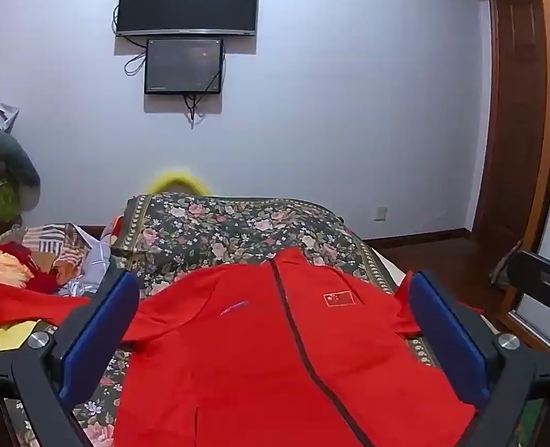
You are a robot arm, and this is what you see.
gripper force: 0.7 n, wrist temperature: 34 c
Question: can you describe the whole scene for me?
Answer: a red jacket with a dark zip is spread out on a bed with a floral cover, between two gripper fingers with blue pads. there's a pile of clothes or fabric on the left and a brown wooden door on the right. dark rectangular panels with dangling cables hang on the pale wall behind.

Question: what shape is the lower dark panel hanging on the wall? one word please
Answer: rectangular

Question: What's the distance from my viewpoint to the spot at pixel x=20, y=210? Report lengths in centimetres. Number only.
Answer: 146

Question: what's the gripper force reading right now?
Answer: 0.7 n

Question: Please determine how far apart the floral bedspread at x=219, y=225 and the red zip jacket at x=272, y=372 are. Report lengths in centimetres. Number only.
Answer: 57

Question: The red zip jacket at x=272, y=372 vs the floral bedspread at x=219, y=225: is the first one nearer the camera?
Answer: Yes

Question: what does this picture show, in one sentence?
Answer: a robot or hand-held gripper is facing a red zip-up jacket laid out on a flowery bed in a room with pale walls.

Question: Judge whether the spot at pixel x=442, y=17 lies more than 300 cm away from the camera.
Answer: No

